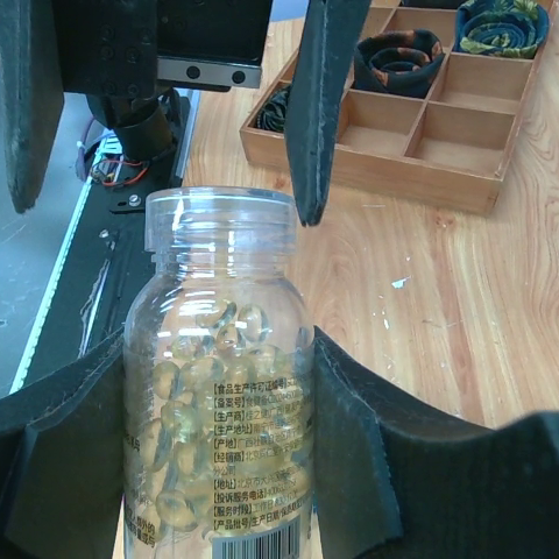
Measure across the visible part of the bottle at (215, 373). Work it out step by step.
Physical size ≈ 4.5 cm
Opposite edges: (125, 373), (311, 373)
Size in the image = 311 - 125 = 186 px
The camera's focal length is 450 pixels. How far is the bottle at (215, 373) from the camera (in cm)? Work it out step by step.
Depth = focal length · physical size / size in the image = 450 · 4.5 / 186 = 10.9 cm
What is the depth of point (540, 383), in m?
0.332
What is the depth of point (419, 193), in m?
0.435
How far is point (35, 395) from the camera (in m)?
0.087
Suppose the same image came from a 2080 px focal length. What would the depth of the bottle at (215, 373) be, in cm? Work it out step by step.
Depth = focal length · physical size / size in the image = 2080 · 4.5 / 186 = 50.3 cm
